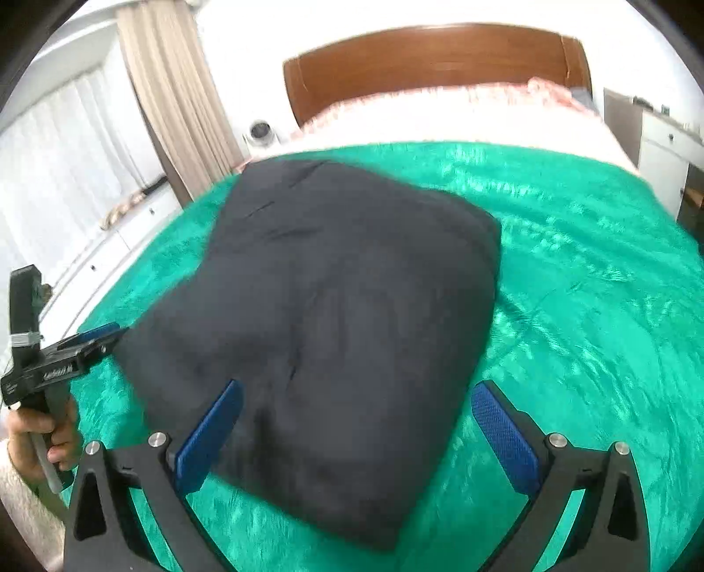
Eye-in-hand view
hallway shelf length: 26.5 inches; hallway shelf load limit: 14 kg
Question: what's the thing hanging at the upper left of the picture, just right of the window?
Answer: it's a beige curtain.

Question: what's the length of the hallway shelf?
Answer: 26.5 inches

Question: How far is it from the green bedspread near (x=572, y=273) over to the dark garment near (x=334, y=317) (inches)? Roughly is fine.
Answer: 10 inches

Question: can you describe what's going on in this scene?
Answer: someone in a bedroom is holding a gripper tool at the left, and it seems to have hold of a dark piece of fabric above a bed with a green cover. another gripper's jaws with blue pads show at the bottom. there's a wooden headboard at the back, with a curtain and white furniture around the room.

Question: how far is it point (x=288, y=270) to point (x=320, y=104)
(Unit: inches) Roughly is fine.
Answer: 66 inches

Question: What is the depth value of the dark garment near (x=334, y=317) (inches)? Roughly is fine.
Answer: 7 inches

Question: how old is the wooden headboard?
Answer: i can't tell its age from a photo.

